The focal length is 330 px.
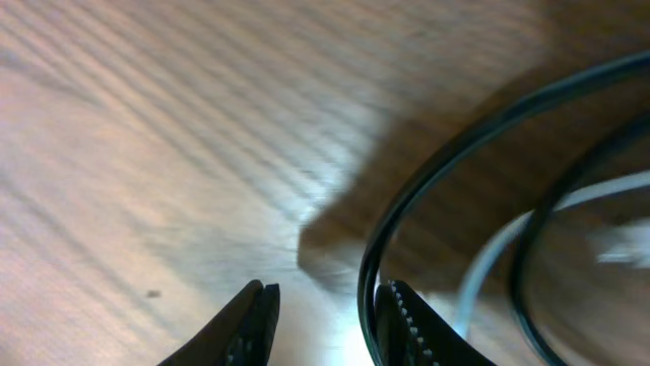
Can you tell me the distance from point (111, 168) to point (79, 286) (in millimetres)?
68

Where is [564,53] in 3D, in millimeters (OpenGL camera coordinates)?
(55, 30, -76)

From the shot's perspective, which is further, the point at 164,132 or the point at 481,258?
the point at 164,132

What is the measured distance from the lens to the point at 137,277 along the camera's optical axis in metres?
0.14

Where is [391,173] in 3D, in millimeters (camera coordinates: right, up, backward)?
(18, 3, -95)

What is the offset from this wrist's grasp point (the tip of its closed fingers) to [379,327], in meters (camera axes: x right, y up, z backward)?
(0.017, -0.011, -0.007)

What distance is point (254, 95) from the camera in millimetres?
103

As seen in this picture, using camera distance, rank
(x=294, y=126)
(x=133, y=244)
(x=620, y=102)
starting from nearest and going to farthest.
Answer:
1. (x=620, y=102)
2. (x=294, y=126)
3. (x=133, y=244)

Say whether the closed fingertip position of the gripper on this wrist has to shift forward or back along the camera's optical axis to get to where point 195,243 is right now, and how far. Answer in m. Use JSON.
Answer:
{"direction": "forward", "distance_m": 0.029}

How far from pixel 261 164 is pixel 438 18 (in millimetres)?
66

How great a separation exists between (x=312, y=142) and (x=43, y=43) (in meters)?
0.12

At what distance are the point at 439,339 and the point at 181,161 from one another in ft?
0.33

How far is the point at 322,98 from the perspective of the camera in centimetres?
9.6

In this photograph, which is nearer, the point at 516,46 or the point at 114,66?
the point at 516,46

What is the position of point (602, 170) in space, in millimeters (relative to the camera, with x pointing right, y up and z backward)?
(66, 3, -78)

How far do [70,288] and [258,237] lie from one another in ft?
0.37

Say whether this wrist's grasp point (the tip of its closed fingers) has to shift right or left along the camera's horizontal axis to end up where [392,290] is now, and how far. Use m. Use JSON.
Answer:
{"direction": "right", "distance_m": 0.018}

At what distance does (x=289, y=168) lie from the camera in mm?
105

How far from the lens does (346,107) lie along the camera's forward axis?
95mm

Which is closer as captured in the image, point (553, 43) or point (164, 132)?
point (553, 43)

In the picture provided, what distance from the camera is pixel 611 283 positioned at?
8.4cm

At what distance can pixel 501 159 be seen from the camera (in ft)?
0.28

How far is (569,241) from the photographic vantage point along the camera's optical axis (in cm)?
8.4

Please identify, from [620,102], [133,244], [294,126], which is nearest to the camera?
[620,102]

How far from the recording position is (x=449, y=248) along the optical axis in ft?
0.31

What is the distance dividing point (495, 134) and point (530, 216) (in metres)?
0.02

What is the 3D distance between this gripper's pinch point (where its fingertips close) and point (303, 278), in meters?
0.02
